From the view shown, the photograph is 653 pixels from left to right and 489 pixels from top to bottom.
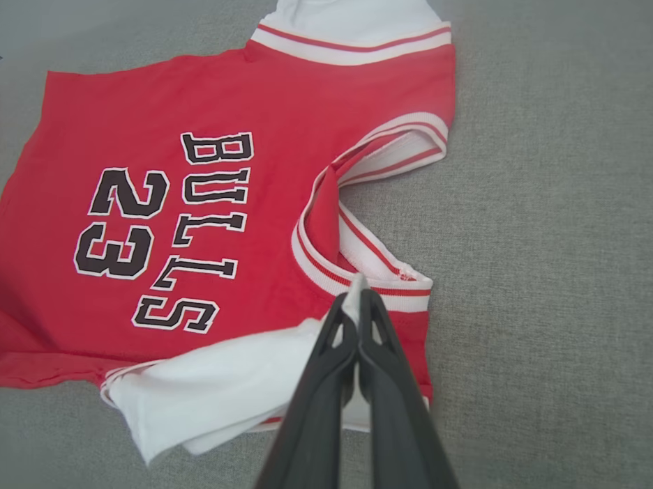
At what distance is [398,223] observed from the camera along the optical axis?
19.3 cm

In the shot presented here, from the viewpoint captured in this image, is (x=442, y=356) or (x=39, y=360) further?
(x=39, y=360)

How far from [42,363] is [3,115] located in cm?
34.5

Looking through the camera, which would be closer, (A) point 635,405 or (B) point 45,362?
(A) point 635,405

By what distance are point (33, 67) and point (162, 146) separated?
1.107ft

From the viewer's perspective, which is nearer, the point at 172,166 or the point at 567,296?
the point at 567,296

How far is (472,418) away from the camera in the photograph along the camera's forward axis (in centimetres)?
15.3

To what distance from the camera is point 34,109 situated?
39.7cm

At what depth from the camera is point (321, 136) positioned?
0.227 meters

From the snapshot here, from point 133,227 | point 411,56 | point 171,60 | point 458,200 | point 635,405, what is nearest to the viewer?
point 635,405

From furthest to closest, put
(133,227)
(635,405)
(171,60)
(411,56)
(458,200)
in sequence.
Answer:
(171,60)
(133,227)
(411,56)
(458,200)
(635,405)

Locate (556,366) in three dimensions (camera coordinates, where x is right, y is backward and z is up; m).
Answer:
(0.106, -0.147, -0.056)

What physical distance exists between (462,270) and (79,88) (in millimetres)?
394

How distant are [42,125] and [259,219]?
283 millimetres

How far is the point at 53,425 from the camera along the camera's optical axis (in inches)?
9.51

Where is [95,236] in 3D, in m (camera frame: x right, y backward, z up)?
(-0.175, -0.274, 0.006)

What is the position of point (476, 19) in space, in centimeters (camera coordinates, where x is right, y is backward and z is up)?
(10.3, -23.9, 15.6)

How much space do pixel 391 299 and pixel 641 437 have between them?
12.3 cm

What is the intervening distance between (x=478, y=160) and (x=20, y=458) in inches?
14.58

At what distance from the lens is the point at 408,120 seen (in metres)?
0.194

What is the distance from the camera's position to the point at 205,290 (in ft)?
0.727

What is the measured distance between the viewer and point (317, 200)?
0.187 meters

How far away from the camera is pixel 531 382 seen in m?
0.149
